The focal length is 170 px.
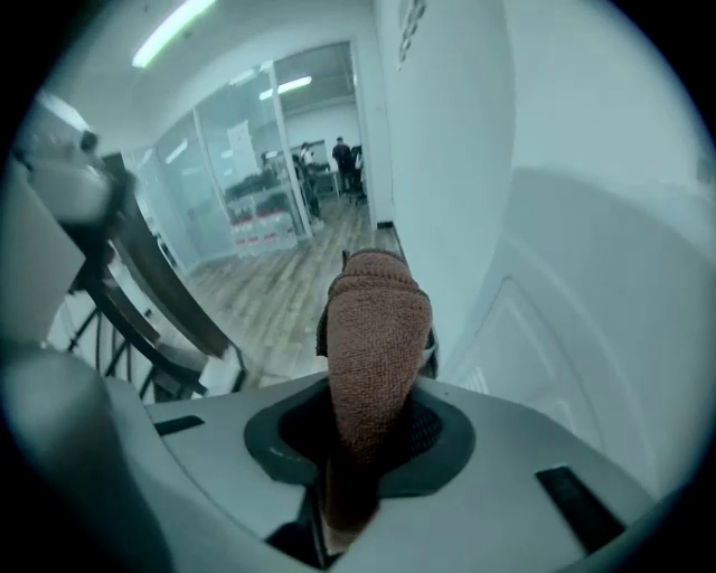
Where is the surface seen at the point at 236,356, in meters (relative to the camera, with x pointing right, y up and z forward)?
(-0.780, -0.422, 0.876)

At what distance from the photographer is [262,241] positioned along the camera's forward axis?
210.3 cm

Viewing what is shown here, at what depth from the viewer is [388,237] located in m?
1.92

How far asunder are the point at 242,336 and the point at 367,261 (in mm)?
1398

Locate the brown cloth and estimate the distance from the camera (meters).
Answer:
[375, 326], 0.075 meters

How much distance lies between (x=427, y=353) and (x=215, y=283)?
2.54m

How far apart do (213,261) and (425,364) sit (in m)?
3.58

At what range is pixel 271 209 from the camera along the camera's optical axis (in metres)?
2.07

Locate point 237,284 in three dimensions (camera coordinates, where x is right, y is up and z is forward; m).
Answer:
(-1.405, 0.047, 1.673)

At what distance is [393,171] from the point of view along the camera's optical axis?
57.19 inches

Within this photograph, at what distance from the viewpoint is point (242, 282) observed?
5.560 feet

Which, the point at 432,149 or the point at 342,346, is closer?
the point at 342,346

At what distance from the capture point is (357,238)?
2023 millimetres

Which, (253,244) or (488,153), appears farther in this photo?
(253,244)

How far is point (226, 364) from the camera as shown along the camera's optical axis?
2.679 feet

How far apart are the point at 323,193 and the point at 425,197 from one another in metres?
5.00

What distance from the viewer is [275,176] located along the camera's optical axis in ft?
5.96

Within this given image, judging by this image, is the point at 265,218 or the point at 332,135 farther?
the point at 332,135
